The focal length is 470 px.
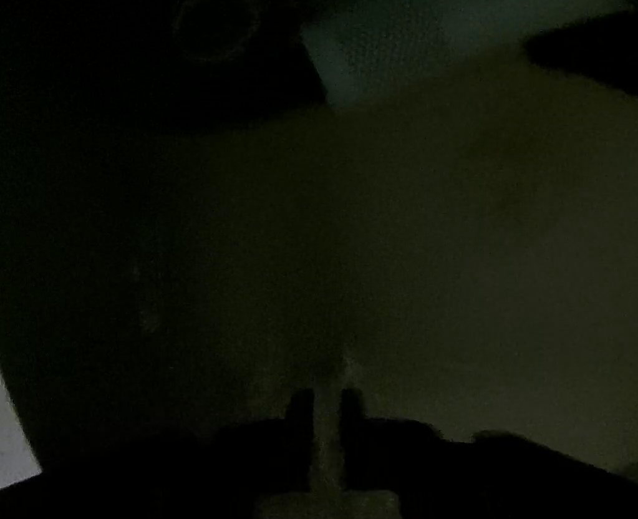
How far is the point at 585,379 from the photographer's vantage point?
0.15 m

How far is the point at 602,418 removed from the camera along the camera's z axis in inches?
5.93

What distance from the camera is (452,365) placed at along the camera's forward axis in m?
0.16

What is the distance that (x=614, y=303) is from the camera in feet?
0.49

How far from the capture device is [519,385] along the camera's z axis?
0.15 m

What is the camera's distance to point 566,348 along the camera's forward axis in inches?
6.00

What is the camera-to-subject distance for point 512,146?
0.459ft
